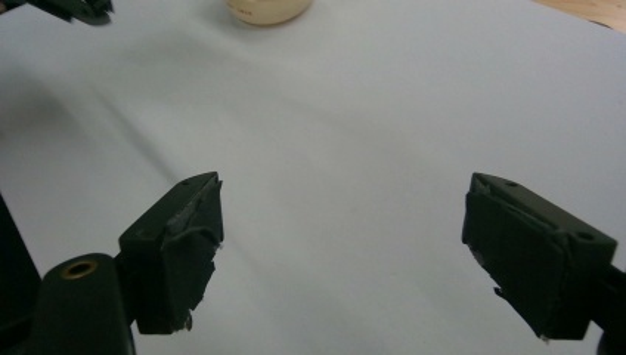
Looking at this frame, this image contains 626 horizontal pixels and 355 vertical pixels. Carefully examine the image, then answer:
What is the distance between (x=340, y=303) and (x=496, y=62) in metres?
0.256

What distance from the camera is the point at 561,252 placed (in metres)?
0.065

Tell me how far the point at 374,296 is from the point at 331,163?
0.104 m

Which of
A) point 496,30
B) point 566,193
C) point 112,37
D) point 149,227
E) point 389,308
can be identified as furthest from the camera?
point 112,37

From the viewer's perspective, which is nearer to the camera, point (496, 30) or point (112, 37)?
point (496, 30)

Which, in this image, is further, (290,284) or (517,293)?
(290,284)

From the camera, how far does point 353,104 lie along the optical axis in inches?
11.12

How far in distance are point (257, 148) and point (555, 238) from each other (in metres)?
0.227

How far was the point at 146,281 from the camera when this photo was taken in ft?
0.223

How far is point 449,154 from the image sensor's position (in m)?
0.248

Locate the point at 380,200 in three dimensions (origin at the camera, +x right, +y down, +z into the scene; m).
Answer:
(0.049, 0.017, 0.234)

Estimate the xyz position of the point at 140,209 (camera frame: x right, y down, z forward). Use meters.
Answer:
(-0.134, 0.025, 0.249)

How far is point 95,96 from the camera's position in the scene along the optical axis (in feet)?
1.042

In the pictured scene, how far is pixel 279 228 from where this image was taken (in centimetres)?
23.1

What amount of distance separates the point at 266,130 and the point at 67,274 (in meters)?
0.223

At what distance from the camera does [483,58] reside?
0.975 feet

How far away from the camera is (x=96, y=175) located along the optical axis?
10.60 inches

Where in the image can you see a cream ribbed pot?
[267, 11]
